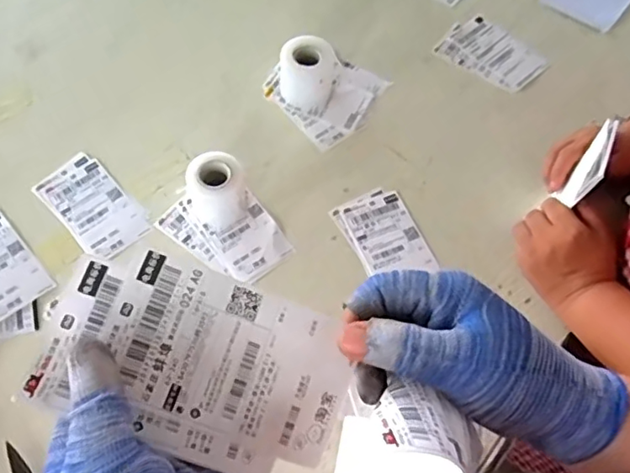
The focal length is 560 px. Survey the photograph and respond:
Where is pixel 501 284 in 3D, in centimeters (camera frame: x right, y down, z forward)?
(20.8, 5.4, 63.9)

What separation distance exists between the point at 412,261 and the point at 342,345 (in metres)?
0.360

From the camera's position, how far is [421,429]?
0.264 meters

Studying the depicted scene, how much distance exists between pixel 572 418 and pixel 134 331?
0.731 feet

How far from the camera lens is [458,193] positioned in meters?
0.690

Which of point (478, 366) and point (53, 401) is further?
point (478, 366)

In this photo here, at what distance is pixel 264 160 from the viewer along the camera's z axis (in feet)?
2.246

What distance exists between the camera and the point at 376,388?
11.90 inches

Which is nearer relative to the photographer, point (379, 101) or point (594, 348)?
point (594, 348)

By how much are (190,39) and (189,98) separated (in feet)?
0.370

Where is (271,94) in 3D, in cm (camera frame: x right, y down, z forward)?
(-5.8, -18.6, 73.3)

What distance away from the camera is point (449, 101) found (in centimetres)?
74.5

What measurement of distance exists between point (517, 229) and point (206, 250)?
0.346m

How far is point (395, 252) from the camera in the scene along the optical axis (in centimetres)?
64.6

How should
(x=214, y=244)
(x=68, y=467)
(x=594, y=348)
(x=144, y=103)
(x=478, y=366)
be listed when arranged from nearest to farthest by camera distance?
1. (x=68, y=467)
2. (x=478, y=366)
3. (x=594, y=348)
4. (x=214, y=244)
5. (x=144, y=103)

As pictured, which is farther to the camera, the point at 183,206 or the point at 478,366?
the point at 183,206

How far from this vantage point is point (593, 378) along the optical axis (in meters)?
0.296

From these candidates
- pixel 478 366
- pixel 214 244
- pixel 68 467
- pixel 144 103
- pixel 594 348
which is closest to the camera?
pixel 68 467

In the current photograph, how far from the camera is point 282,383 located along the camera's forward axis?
0.288m

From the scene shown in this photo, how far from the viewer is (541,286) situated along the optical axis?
0.613 metres

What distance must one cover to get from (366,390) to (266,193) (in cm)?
39.6

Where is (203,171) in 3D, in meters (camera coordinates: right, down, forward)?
(-0.121, -0.071, 0.603)

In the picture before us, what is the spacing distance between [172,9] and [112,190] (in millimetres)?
321
